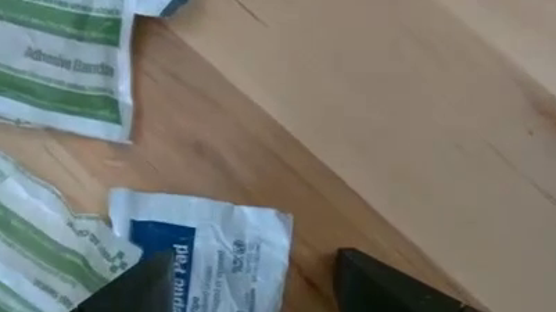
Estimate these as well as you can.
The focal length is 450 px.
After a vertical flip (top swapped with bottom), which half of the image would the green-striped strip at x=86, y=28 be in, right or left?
left
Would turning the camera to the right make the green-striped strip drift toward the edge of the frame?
yes
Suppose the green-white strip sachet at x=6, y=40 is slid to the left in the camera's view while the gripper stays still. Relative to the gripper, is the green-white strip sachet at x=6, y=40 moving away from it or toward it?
away from it
